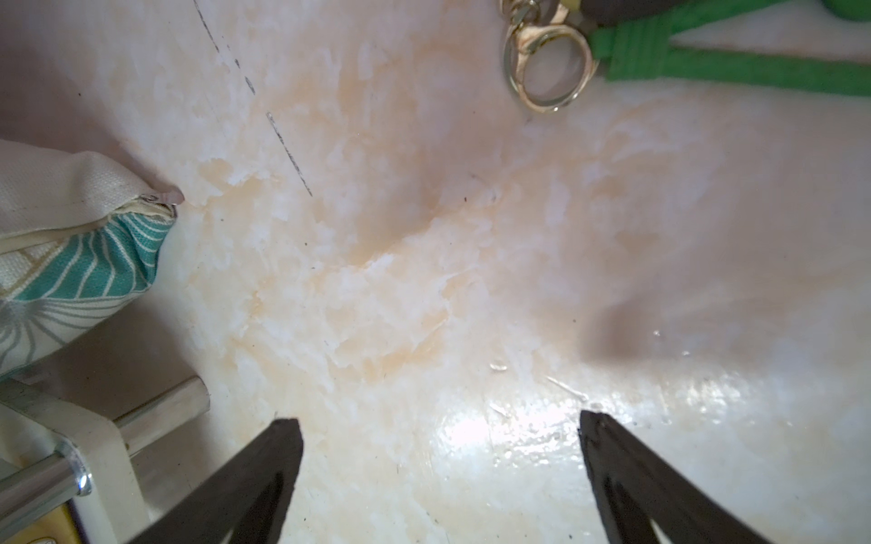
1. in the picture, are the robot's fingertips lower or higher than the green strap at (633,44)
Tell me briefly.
The robot's fingertips are lower in the picture.
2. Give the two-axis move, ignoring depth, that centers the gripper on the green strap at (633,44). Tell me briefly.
5.3 centimeters right and 10.2 centimeters up in the gripper frame.
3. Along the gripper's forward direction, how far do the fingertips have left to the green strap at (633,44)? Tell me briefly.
About 3.9 centimeters, forward only.
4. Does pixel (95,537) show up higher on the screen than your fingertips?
No.
